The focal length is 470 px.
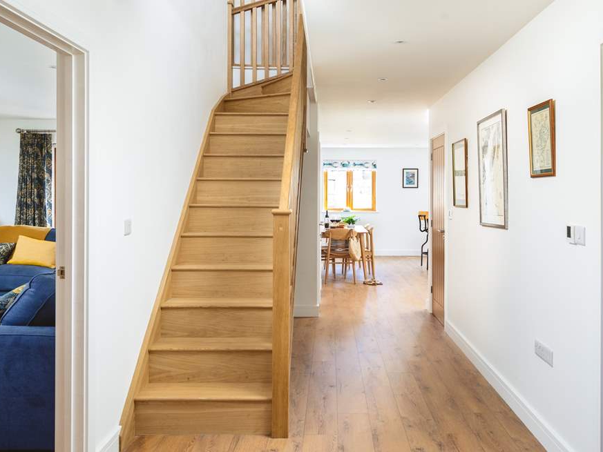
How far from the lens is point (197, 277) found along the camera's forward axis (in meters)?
3.16

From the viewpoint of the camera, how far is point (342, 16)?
2794mm

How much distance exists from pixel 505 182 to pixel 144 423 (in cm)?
260

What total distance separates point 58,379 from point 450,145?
3.63 meters

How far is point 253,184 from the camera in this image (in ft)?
12.2

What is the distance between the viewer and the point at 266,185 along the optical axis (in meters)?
3.70

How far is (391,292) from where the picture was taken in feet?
21.3

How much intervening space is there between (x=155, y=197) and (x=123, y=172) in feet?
1.67

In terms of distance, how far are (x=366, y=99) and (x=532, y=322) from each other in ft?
10.2

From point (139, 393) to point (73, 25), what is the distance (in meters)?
1.83

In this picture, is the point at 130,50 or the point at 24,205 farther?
the point at 24,205

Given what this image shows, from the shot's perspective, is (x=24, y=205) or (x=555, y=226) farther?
(x=24, y=205)

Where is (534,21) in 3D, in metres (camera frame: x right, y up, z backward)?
(1.34, 1.17, -2.59)

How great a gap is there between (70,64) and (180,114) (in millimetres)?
1372

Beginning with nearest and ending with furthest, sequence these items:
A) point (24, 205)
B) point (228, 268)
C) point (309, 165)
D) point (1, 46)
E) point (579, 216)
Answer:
point (579, 216) < point (228, 268) < point (1, 46) < point (309, 165) < point (24, 205)

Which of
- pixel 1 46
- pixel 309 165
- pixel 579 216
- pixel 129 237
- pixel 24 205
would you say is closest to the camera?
pixel 579 216

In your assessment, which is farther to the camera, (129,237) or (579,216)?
(129,237)

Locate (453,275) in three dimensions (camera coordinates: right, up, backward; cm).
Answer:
(143, -47, -431)

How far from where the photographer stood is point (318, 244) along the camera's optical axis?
17.4ft

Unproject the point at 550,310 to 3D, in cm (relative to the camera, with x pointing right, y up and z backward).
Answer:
(133, -45, -240)

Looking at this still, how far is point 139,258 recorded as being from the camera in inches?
104

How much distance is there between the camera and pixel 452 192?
14.2 ft

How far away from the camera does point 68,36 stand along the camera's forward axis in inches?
73.7
